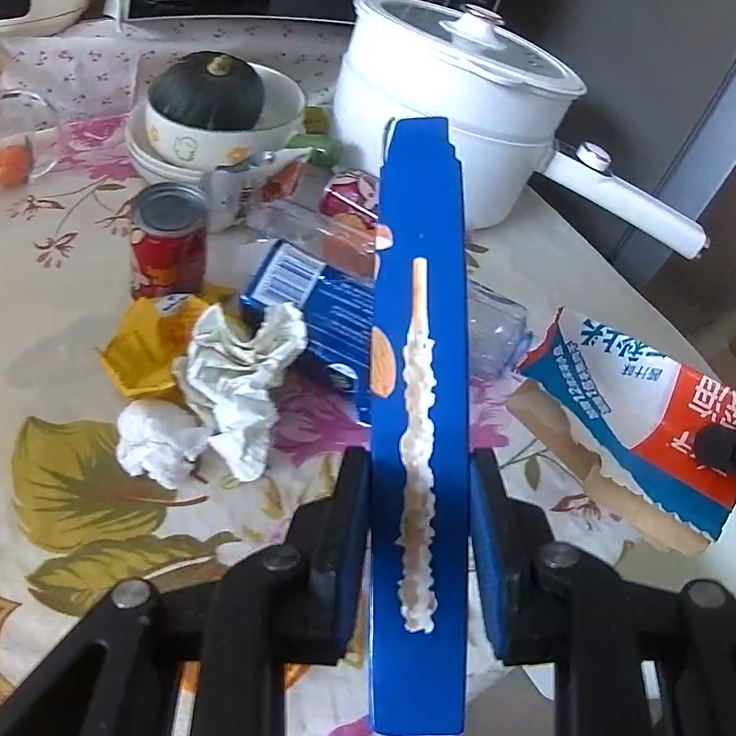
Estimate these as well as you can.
Seen from the camera, of the flat blue biscuit box and the yellow wrapper the further one is the yellow wrapper.
The flat blue biscuit box is roughly 2.3 cm across.
Measured from the camera, the closer of the white electric pot and the upright red can is the upright red can.
